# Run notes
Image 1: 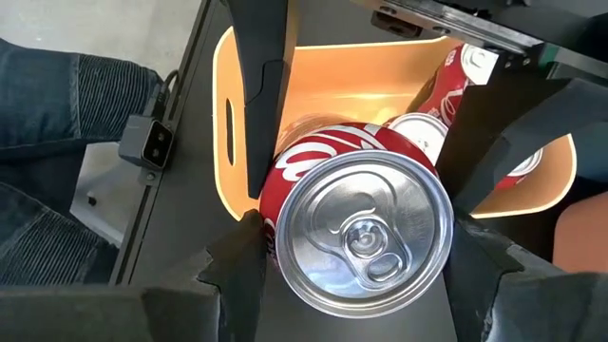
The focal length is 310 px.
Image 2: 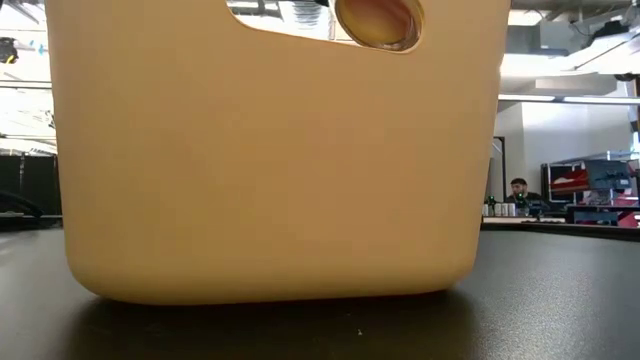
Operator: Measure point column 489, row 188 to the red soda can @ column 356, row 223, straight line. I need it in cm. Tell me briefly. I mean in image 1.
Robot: 5.7 centimetres
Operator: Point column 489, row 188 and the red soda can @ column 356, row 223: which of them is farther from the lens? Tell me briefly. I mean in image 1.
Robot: Point column 489, row 188 is further.
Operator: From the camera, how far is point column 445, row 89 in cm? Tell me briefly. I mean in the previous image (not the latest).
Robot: Point column 445, row 89 sits about 25.2 centimetres away.
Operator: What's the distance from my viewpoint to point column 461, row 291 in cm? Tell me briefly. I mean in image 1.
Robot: 7.3 centimetres, roughly.
